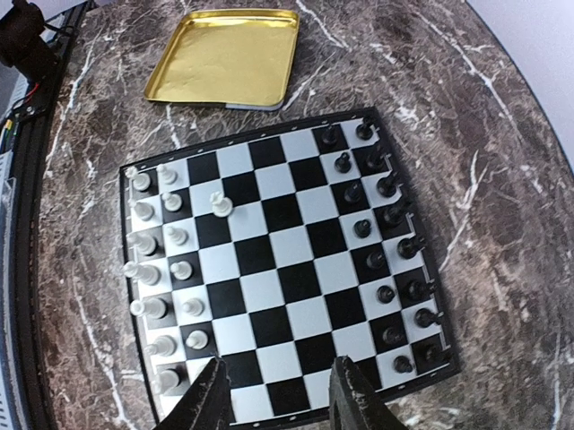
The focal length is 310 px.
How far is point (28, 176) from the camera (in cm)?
32.1
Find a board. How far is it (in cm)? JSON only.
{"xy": [285, 286], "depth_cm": 25.4}
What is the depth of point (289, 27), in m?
0.368
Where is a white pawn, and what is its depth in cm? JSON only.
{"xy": [221, 205], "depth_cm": 26.9}
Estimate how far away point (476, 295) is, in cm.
25.7
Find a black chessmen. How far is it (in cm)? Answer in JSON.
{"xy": [407, 248], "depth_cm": 25.2}
